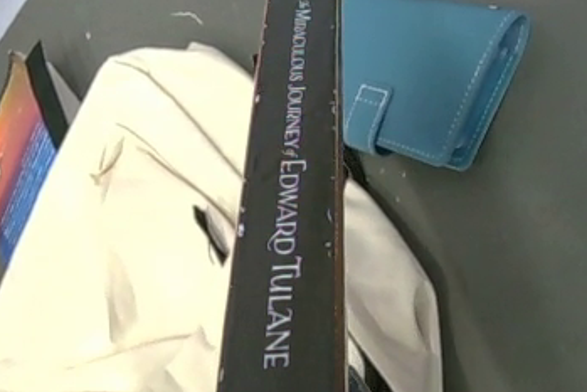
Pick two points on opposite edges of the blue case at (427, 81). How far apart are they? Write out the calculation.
Actual size ≈ 7.8 cm
Edge pixels: (417, 158), (438, 0)
Size in pixels = √((438 - 417)² + (158 - 0)²) = 159 px
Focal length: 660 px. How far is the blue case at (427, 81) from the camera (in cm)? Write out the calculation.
Distance from the camera = focal length × actual size / size in pixels = 660 × 7.8 / 159 = 32.4 cm
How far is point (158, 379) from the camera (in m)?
0.39
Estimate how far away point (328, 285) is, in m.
0.09
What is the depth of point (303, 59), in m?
0.11
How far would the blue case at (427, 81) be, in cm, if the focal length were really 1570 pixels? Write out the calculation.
Distance from the camera = focal length × actual size / size in pixels = 1570 × 7.8 / 159 = 77.0 cm
